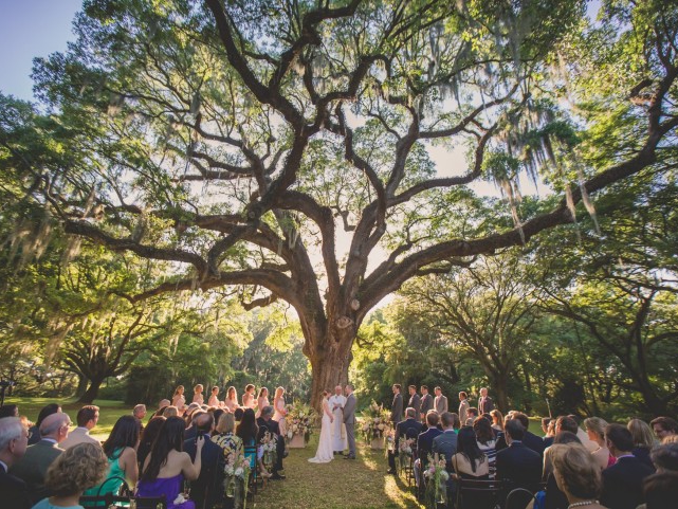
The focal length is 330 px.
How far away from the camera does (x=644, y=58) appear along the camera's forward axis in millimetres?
8035

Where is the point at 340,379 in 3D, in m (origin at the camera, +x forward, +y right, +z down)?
(11.42, 0.04, 4.39)

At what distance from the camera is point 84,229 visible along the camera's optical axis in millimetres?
8355

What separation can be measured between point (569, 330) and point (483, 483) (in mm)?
21886

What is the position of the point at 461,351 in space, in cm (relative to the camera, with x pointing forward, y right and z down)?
(2223, 836, 664)

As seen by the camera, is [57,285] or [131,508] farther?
[57,285]

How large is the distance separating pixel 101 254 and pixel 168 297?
420 centimetres

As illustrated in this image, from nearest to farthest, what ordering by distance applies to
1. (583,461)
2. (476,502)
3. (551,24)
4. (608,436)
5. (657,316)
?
(583,461) → (608,436) → (476,502) → (551,24) → (657,316)

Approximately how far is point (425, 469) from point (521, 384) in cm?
2285

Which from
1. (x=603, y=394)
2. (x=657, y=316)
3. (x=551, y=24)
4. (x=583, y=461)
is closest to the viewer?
(x=583, y=461)

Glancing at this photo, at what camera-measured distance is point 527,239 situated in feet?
34.1

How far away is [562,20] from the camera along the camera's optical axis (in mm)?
7029

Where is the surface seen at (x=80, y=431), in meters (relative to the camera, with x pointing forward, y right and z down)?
(3.53, -2.82, 1.93)

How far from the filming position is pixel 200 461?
146 inches

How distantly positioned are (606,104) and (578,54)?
2957 millimetres

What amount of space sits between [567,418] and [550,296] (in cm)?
1441

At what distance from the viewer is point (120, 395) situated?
101 feet

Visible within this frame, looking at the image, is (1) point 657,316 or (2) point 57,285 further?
(1) point 657,316

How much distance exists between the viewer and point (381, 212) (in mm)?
10791

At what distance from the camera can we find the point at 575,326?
18.2 metres

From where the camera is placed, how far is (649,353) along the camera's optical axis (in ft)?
59.3

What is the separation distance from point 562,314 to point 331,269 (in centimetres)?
1224

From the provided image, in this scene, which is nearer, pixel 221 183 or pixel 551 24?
pixel 551 24
